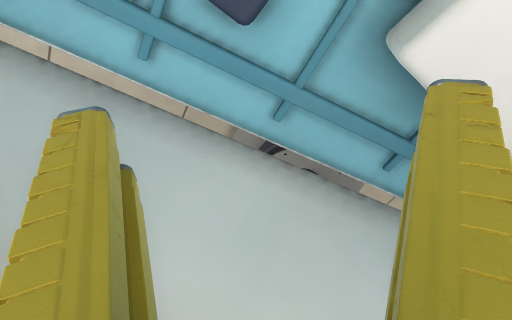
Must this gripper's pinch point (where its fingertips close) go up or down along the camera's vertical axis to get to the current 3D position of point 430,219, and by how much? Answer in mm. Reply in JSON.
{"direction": "down", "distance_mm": 23}

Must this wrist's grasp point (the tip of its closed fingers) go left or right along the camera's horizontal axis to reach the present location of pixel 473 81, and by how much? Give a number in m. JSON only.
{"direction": "right", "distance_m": 0.072}

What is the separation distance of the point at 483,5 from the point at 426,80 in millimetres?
51

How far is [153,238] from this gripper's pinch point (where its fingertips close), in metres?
0.112

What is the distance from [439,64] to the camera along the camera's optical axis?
0.720 feet

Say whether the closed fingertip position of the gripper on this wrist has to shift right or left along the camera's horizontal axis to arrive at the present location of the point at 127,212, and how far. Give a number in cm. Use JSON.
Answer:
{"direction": "left", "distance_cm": 5.3}

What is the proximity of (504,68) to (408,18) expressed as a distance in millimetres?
69

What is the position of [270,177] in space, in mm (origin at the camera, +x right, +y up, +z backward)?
(13, -16, -314)

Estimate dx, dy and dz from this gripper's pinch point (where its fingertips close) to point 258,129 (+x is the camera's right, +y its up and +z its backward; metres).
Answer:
(-0.002, 0.018, -0.165)

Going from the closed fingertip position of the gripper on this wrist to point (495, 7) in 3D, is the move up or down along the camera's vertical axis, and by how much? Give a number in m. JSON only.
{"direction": "up", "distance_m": 0.079}

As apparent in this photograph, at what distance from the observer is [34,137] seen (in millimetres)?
226

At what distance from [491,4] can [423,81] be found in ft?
0.179

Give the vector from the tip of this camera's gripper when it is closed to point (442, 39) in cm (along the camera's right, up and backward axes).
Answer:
(11.1, 6.4, -6.3)

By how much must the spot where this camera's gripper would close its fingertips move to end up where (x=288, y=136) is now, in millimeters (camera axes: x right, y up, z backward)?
(26, 12, -167)

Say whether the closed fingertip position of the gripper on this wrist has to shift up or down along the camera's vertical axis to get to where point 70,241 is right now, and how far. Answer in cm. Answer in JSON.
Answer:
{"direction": "down", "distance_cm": 2.9}

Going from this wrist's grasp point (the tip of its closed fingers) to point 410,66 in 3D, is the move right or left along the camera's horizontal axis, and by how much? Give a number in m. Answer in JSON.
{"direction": "right", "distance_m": 0.097}

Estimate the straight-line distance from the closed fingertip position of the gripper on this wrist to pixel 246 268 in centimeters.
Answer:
11.8

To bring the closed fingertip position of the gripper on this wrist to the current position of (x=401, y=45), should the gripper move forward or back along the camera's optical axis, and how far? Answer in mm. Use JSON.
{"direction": "forward", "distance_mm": 76}

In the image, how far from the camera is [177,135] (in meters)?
0.295

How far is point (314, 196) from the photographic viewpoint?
324mm
